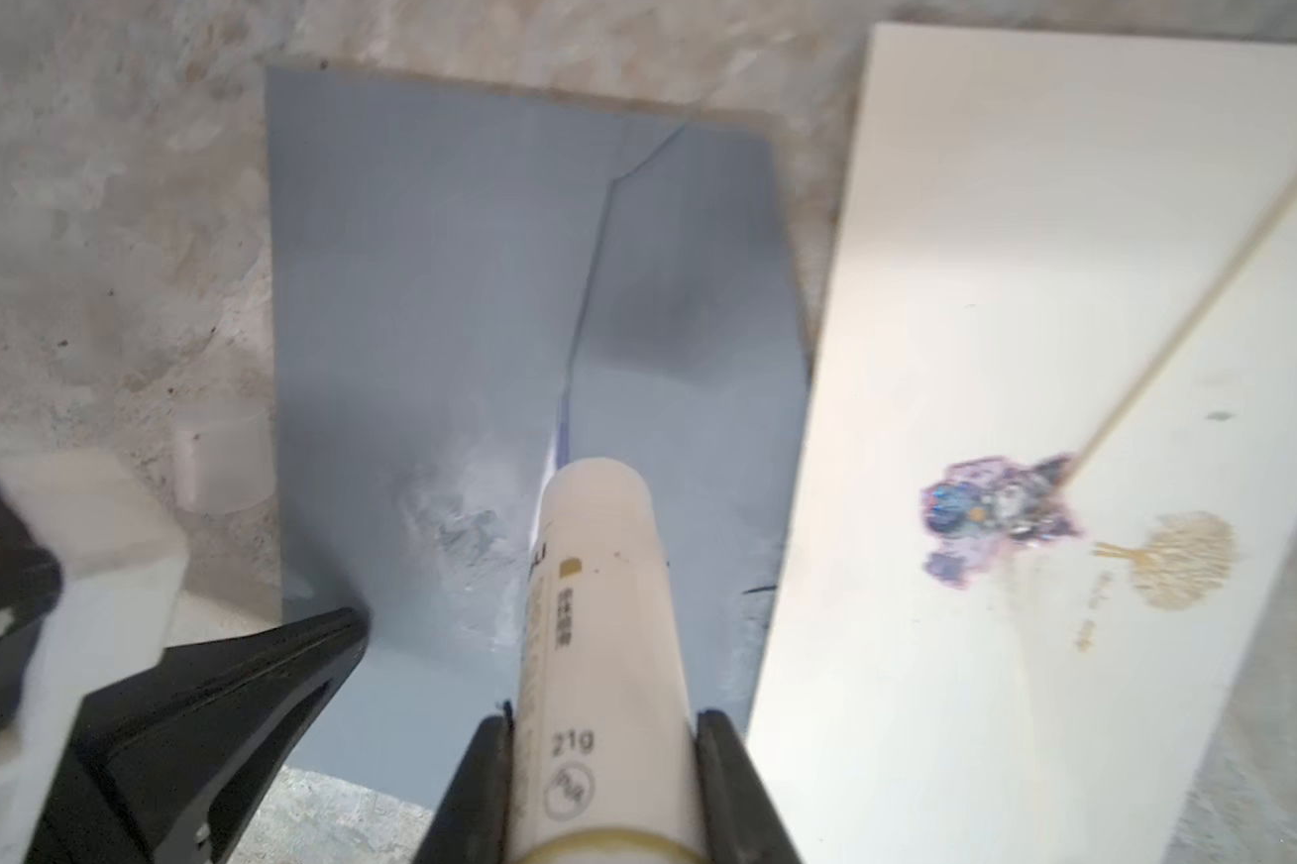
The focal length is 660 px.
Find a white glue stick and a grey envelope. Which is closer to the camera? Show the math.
White glue stick: pixel (604, 845), depth ≈ 6.7 cm
Grey envelope: pixel (532, 268), depth ≈ 17.5 cm
Comparison: 6.7 < 17.5
Closer to the camera: white glue stick
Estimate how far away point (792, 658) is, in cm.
18.6
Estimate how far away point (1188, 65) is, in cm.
13.4
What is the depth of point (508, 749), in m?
0.082
